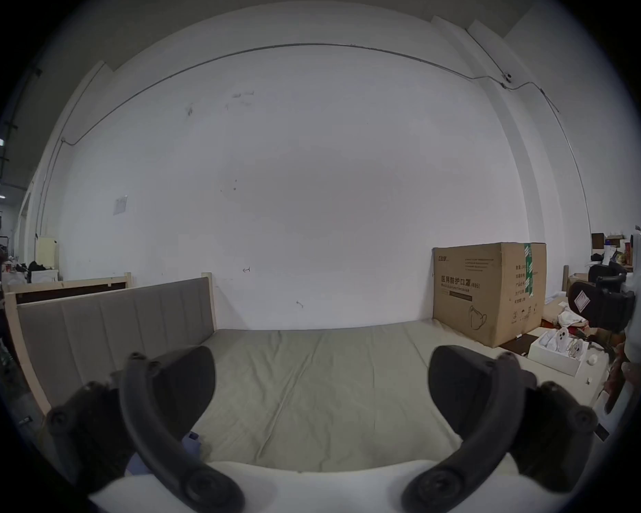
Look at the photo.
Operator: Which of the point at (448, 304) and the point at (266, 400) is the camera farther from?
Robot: the point at (448, 304)
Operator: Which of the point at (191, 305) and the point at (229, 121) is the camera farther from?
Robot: the point at (229, 121)
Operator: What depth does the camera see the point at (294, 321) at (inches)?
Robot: ~46.7 in
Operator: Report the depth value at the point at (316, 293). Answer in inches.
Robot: ~47.1 in
